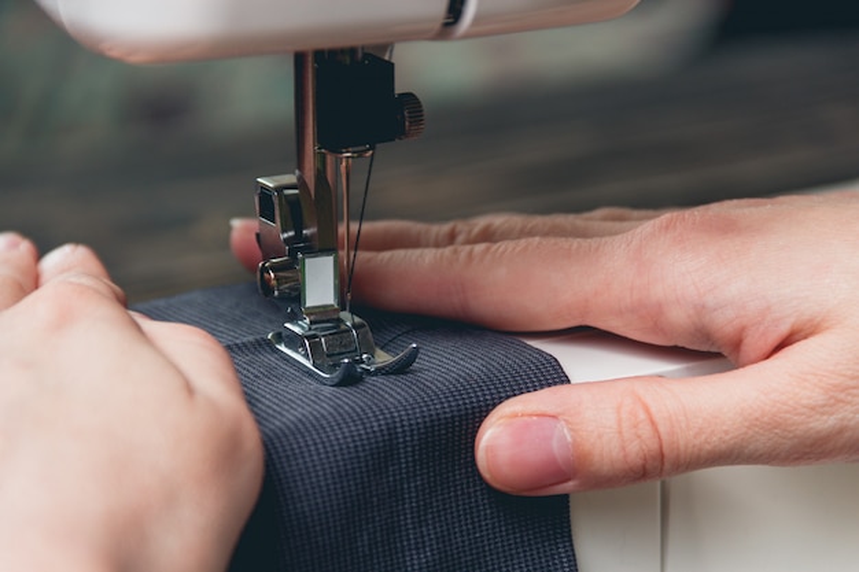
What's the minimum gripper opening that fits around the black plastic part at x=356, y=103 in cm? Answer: 1.5
